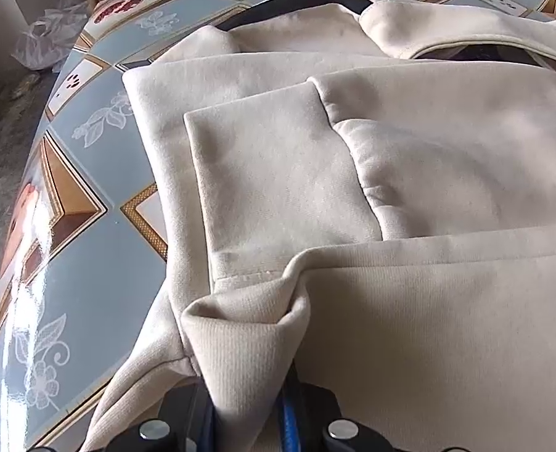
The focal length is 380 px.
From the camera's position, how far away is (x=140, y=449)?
6.5cm

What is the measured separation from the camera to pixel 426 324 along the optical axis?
121 millimetres

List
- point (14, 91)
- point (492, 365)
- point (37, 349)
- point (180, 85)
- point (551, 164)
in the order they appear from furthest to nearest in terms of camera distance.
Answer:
point (14, 91) > point (180, 85) > point (551, 164) > point (37, 349) > point (492, 365)

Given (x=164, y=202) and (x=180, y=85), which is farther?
(x=180, y=85)

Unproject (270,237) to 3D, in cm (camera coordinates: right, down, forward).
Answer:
(-0.3, 0.4, 14.5)

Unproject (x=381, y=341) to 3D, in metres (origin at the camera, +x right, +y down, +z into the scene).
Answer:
(0.036, 0.038, 0.120)

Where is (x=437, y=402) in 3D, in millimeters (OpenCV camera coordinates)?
(56, 58, 111)

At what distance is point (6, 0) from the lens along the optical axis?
0.969 meters

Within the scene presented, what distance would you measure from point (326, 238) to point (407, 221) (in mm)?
34

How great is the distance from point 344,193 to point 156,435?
0.113 metres

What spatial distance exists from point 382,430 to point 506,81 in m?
0.221

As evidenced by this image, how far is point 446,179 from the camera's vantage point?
0.159 meters

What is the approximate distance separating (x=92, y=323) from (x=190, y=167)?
8.5cm

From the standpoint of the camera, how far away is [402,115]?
7.54 inches

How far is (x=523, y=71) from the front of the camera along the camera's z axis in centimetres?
20.7

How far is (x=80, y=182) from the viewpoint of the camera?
20.0 centimetres

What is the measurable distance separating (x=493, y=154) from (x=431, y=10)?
0.427 ft

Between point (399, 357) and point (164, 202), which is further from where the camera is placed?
point (164, 202)

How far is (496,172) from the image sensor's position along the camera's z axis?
0.170 m

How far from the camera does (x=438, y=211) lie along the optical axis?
15.2cm

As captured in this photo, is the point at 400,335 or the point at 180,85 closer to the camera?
the point at 400,335

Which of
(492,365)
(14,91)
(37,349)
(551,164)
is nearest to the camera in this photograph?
(492,365)

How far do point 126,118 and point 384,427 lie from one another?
0.227m
